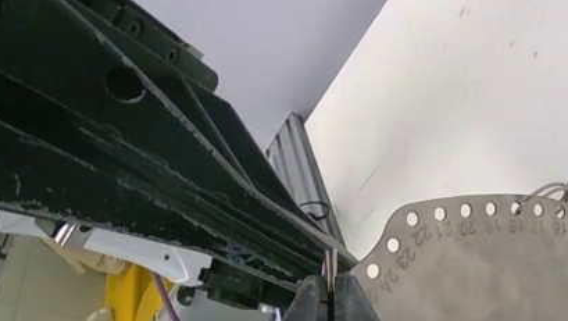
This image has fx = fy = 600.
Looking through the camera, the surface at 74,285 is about 314.8 centimetres away.
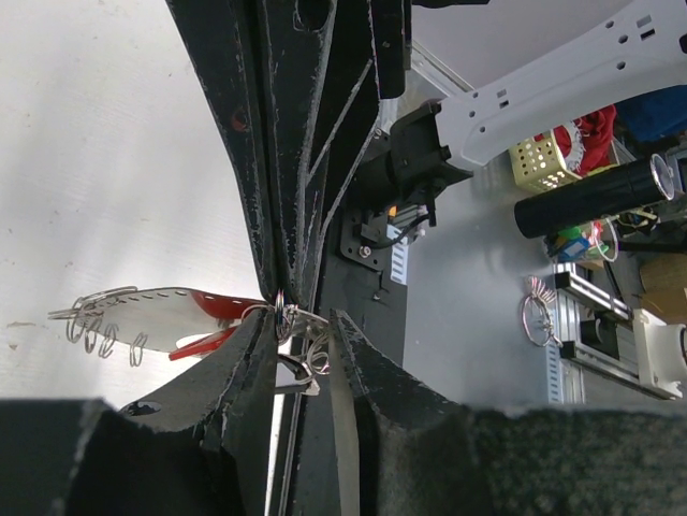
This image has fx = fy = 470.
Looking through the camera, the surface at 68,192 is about 35.7 centimetres away.
